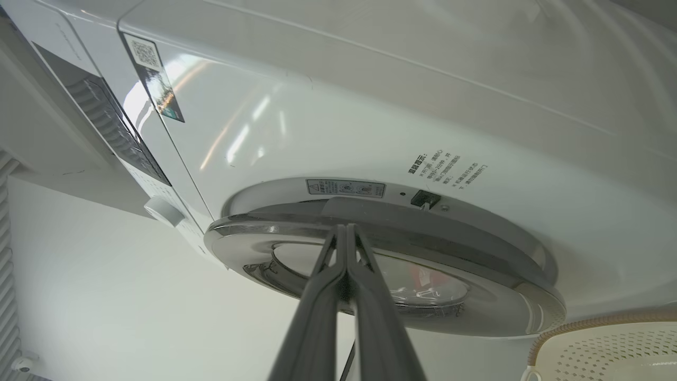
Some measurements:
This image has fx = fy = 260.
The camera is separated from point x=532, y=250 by 162 millimetres.
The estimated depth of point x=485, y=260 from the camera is 150 millimetres.
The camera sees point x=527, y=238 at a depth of 160 millimetres.
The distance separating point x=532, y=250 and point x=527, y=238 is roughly 9 millimetres.
